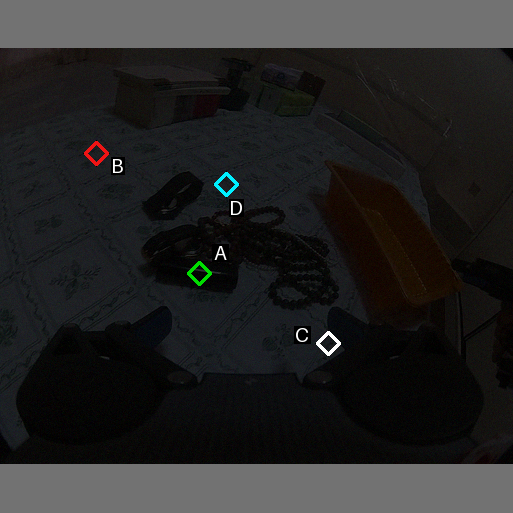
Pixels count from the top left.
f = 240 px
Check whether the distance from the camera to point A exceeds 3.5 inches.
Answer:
yes
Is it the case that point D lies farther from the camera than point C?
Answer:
yes
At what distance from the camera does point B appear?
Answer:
approx. 11.5 inches
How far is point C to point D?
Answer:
approx. 9.9 inches
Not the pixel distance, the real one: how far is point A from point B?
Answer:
approx. 10.7 inches
